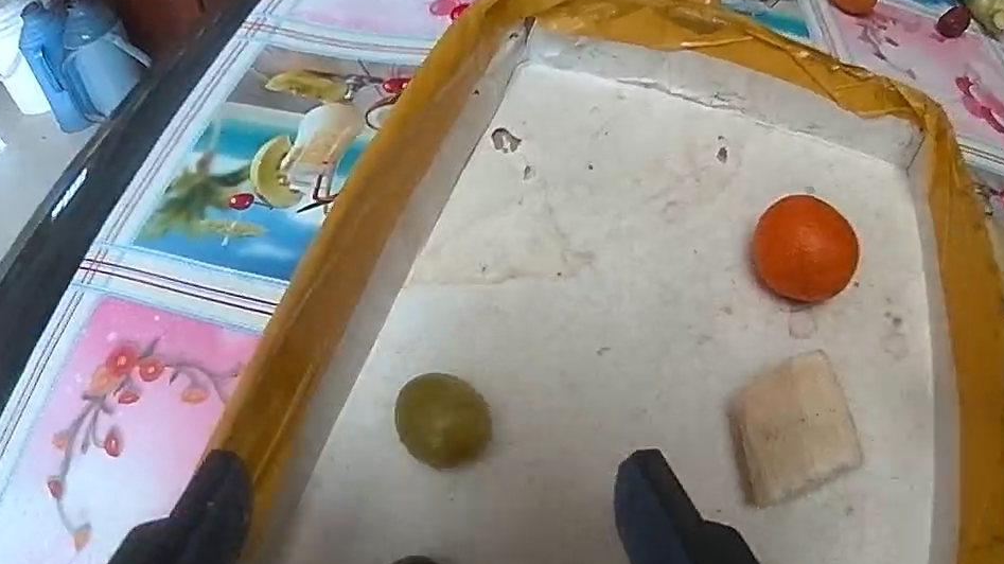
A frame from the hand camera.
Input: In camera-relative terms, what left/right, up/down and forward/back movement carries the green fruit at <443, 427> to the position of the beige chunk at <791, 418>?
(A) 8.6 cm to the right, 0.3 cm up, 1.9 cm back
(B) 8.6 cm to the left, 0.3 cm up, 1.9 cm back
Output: A
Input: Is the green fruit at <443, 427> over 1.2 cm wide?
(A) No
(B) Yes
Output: B
